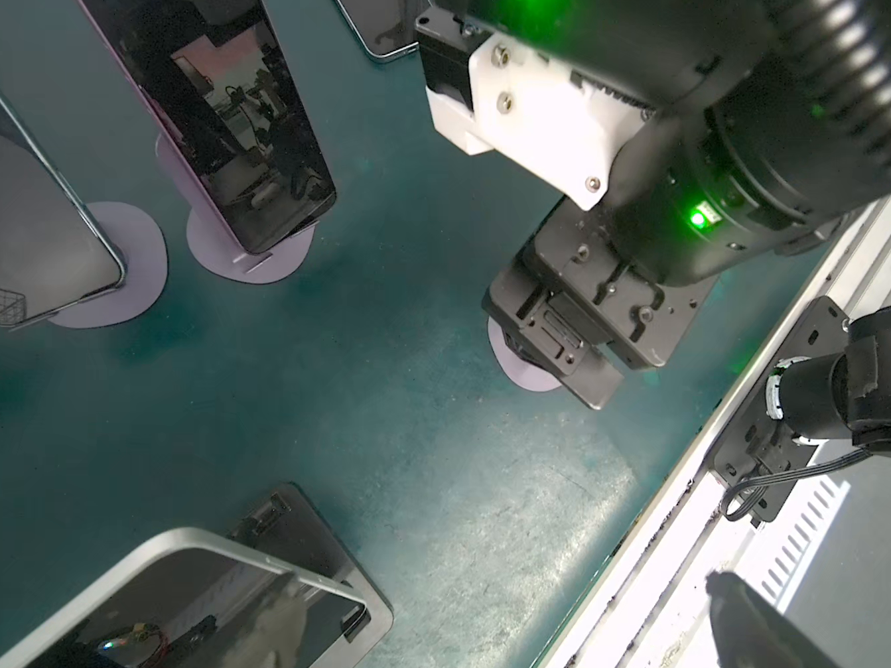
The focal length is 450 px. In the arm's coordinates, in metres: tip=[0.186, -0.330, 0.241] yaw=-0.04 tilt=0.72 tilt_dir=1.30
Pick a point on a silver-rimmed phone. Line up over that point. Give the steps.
Silver-rimmed phone: at (81, 641)
Where the gripper would land: (434, 503)
Offset right in the picture ≈ -0.112 m
Offset up in the picture ≈ -0.020 m
Picture right, in the arm's axes = (cos(yaw), sin(yaw)) = (cos(-0.04), sin(-0.04)) = (0.999, -0.040)
Picture up, in the arm's axes = (-sin(yaw), cos(yaw)) = (0.040, 0.999)
Move = offset right × picture right + offset up × picture up = -0.112 × (0.999, -0.040) + (-0.020) × (0.040, 0.999) = (-0.113, -0.015) m
Target = tip + move = (0.186, -0.330) + (-0.113, -0.015) = (0.073, -0.345) m
Distance to move = √((-0.113)² + (-0.015)²) = 0.114 m
Lined up already (within 0.02 m)? 0.114 ≥ 0.02, so no
